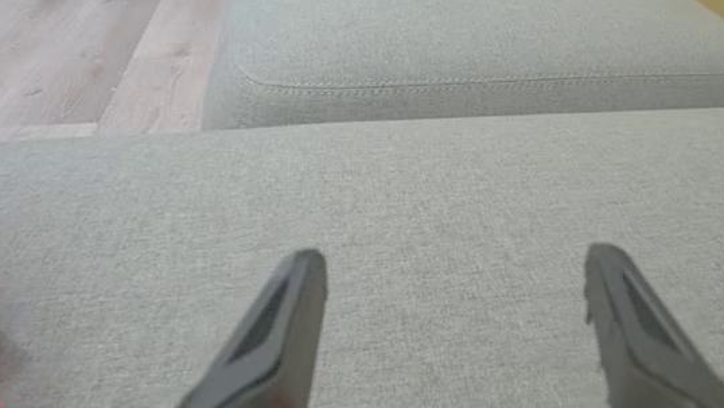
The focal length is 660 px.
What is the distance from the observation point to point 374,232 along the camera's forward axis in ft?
0.973

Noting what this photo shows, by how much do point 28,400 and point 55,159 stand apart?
0.609 ft

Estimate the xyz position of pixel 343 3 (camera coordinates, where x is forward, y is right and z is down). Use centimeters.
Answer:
(64.1, -1.6, -19.2)

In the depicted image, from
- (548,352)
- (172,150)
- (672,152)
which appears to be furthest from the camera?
(172,150)

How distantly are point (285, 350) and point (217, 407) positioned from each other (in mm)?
12

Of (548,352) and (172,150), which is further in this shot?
(172,150)

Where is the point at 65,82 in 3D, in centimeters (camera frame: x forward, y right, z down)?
(138.4, -58.0, -23.9)

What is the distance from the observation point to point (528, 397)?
0.704 feet

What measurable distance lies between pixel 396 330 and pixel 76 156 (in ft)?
0.760

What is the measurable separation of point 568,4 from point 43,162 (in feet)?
1.604

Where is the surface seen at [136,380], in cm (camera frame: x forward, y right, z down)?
(23.3, -7.5, 6.0)

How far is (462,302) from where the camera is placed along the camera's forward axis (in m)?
0.254

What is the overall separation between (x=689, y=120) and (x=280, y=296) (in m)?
0.381

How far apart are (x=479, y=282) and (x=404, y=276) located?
0.101 ft

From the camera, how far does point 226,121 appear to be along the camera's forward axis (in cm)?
58.9

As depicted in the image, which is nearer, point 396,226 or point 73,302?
point 73,302

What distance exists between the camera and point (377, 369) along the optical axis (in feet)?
0.752

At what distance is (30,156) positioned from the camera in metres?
0.388

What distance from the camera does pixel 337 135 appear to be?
40.7cm

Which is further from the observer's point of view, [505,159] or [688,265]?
[505,159]

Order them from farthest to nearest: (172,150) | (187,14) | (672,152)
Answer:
1. (187,14)
2. (172,150)
3. (672,152)

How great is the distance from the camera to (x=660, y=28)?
615mm

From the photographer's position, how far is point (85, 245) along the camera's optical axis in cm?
30.2
